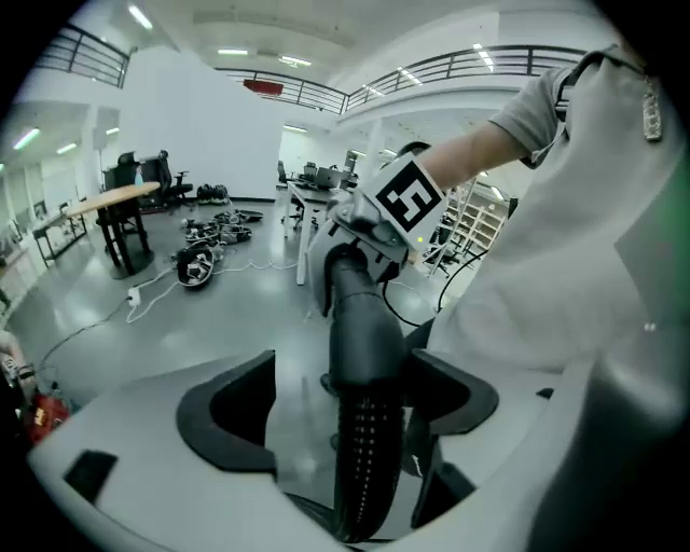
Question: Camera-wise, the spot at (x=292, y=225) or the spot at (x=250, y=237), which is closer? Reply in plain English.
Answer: The spot at (x=250, y=237) is closer.

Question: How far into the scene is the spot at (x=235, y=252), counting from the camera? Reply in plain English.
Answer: It's roughly 1.64m from the lens.

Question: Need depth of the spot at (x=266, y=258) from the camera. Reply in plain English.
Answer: It's about 1.71m away.

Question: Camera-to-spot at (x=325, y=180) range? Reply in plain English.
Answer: It's 1.69m away.

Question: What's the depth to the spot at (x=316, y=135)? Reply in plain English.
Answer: The camera is 5.05m from the spot at (x=316, y=135).

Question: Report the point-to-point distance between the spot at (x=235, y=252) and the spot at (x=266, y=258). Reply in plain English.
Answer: About 0.38m, straight-line.

